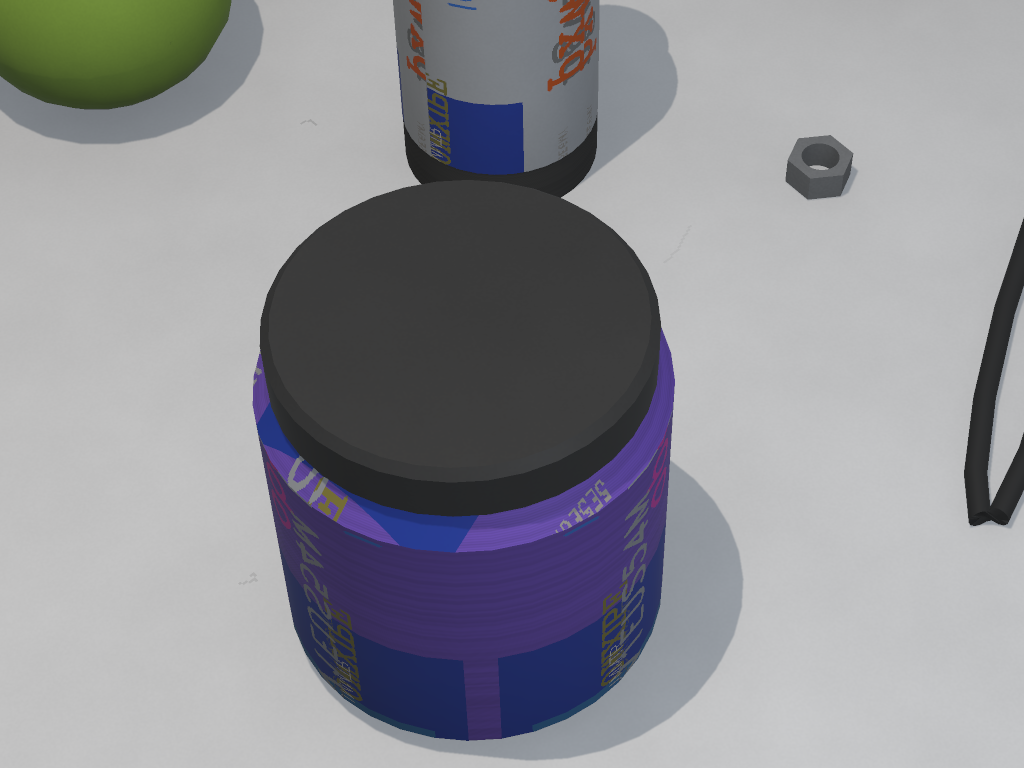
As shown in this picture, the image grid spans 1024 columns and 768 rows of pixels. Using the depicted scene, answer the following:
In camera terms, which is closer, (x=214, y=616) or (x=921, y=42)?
(x=214, y=616)

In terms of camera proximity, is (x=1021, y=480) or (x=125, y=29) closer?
(x=1021, y=480)

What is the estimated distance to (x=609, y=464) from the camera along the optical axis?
410mm

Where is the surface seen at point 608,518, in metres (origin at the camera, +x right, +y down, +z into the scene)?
(0.019, 0.027, 0.414)

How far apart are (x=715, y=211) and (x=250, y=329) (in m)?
0.132

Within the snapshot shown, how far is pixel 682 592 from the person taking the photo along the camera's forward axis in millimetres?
490

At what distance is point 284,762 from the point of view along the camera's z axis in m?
0.463

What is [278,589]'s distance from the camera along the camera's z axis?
0.493 meters

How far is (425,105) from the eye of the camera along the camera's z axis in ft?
1.808

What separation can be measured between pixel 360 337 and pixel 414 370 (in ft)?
0.046

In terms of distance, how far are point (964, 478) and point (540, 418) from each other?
15.2cm

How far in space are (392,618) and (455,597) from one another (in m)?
0.018

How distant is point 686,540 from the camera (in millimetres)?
500

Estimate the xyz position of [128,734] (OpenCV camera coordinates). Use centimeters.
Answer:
(-8.7, 8.0, 46.9)

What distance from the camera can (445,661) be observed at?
434 mm

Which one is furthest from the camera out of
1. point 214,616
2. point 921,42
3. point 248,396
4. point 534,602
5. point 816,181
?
point 921,42

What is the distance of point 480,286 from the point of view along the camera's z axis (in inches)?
16.55

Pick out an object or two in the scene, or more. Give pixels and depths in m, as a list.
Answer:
- jar (467, 455): 0.393 m
